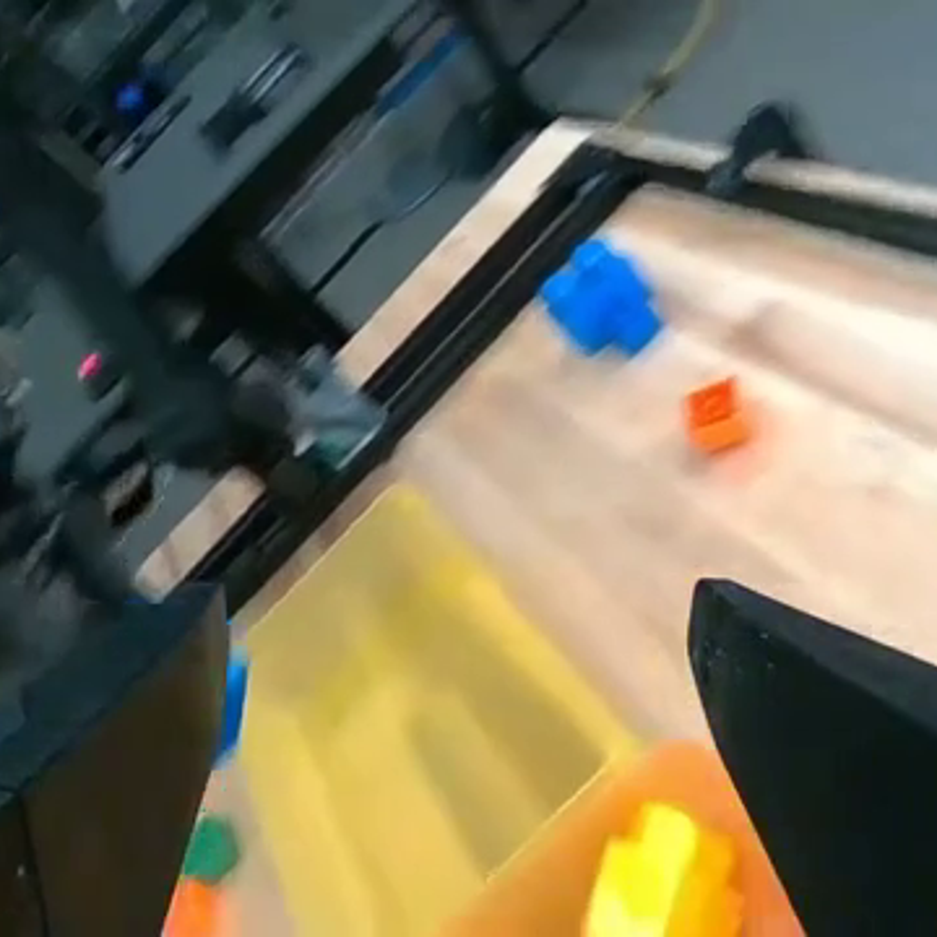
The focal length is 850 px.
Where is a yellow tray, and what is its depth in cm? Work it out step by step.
Position in the image: (433, 730)
Endpoints: (269, 843), (516, 615)
Size in pixels = sqrt((516 - 269)^2 + (843 - 615)^2) = 336 px
Physical size ≈ 19.4 cm
Depth = focal length * physical size / size in pixels = 850 * 19.4 / 336 = 49.1 cm
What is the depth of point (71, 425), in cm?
106.5
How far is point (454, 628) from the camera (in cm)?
54.6
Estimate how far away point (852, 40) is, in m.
1.90
